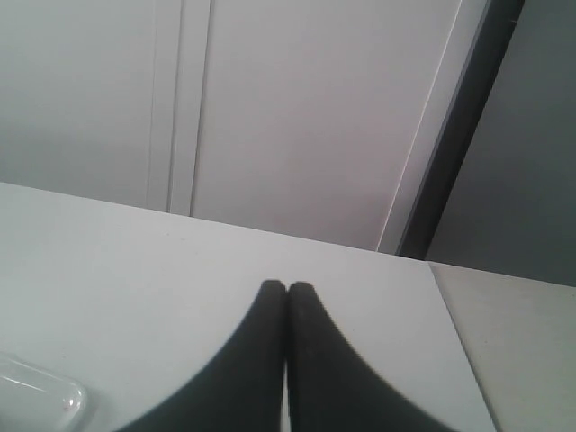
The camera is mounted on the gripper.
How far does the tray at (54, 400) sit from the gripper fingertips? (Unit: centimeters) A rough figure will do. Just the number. 41
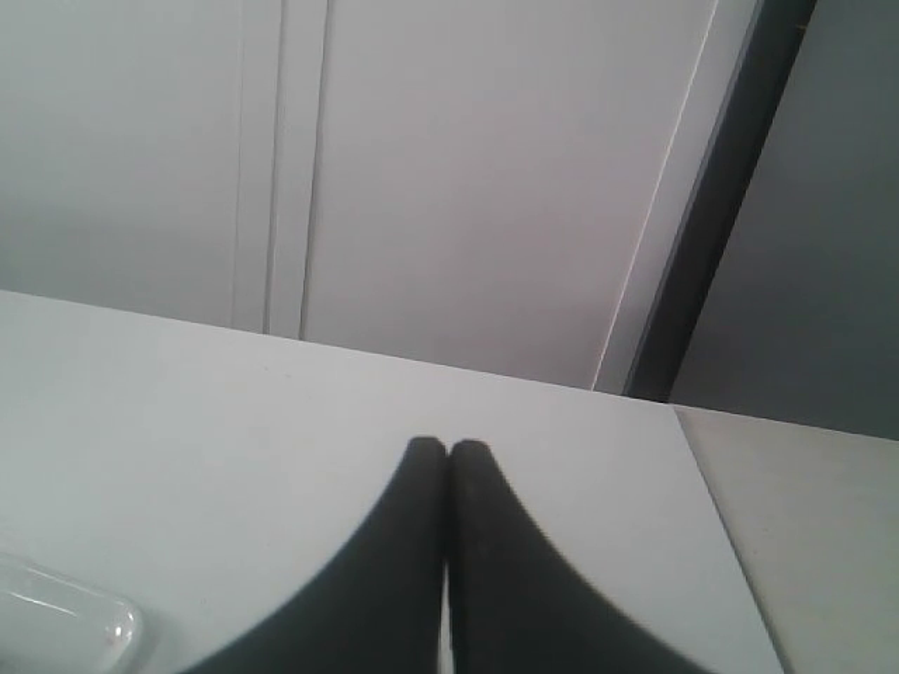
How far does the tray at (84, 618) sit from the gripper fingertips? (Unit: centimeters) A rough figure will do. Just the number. 42
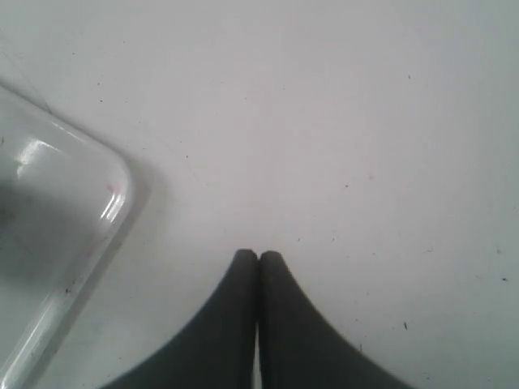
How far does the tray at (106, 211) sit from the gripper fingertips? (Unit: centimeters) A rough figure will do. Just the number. 20
